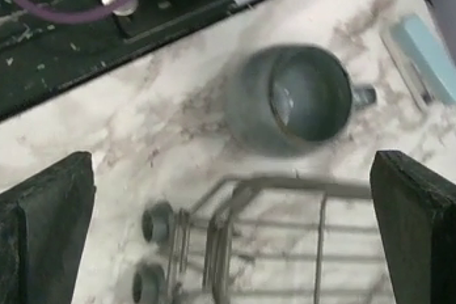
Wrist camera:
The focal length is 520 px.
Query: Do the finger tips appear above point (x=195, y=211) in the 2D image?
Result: Yes.
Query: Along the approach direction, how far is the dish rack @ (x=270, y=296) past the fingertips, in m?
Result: Roughly 0.070 m.
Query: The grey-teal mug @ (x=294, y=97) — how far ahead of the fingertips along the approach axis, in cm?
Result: Around 21.0 cm forward.
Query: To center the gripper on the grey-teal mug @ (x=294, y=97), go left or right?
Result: That's right.
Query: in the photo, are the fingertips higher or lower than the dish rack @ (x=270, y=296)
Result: In the photo, the fingertips appear higher than the dish rack @ (x=270, y=296).
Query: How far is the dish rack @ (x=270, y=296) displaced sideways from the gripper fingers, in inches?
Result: That's 0.8 in to the right.
